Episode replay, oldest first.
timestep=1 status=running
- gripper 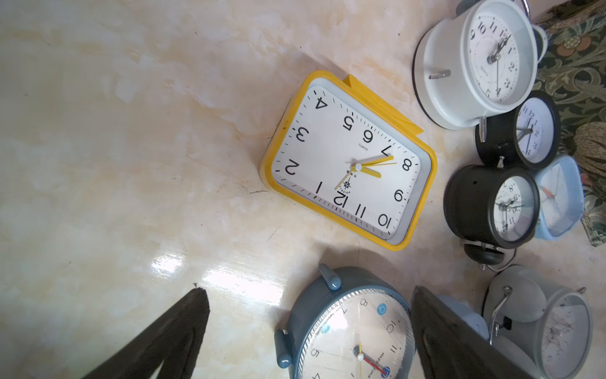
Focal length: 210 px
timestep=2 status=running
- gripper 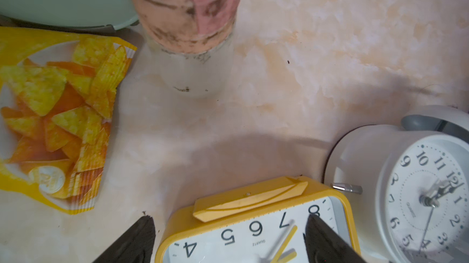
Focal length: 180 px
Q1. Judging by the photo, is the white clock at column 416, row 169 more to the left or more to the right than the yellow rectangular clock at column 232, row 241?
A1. right

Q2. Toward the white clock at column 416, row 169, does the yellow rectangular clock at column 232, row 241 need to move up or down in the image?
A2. up

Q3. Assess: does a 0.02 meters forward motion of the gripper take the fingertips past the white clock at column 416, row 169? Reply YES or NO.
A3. NO

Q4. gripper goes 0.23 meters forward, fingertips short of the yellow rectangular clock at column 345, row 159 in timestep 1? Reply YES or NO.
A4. NO

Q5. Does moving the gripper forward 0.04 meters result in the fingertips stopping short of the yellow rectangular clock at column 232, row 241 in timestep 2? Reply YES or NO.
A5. NO

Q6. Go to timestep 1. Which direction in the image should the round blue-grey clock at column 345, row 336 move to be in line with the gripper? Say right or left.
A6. left

